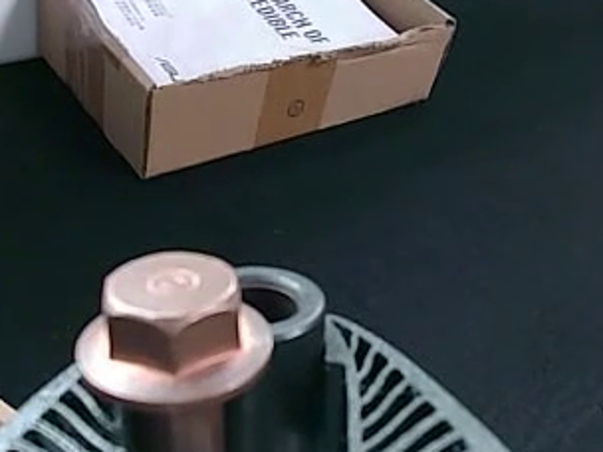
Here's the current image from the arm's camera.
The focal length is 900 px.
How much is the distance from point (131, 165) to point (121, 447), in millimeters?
Close to 364 mm.
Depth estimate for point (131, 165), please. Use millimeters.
I'd say 460 mm.
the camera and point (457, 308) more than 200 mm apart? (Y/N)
Y.
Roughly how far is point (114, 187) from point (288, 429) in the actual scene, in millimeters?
338 mm or so.
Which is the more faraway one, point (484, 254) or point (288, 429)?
That's point (484, 254).
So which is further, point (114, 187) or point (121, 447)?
Point (114, 187) sits farther back.
